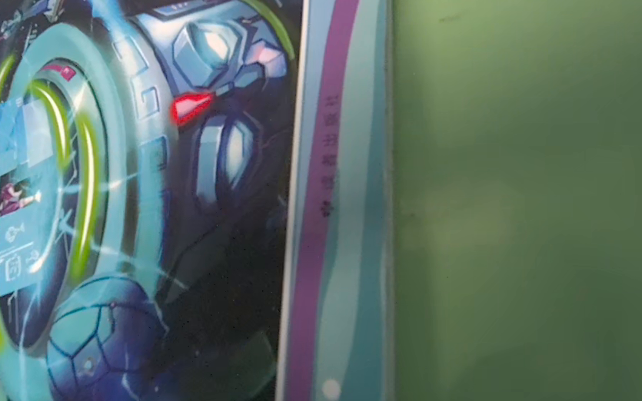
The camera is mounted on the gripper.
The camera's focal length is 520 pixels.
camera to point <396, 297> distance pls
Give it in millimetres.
Approximately 121 mm.
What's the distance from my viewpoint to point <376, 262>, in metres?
Approximately 0.118 m.
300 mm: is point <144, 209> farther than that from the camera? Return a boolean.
False
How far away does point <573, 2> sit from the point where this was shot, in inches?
Approximately 5.3 in.
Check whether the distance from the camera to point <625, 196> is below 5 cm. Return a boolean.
False
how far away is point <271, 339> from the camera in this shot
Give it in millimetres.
Approximately 118 mm.
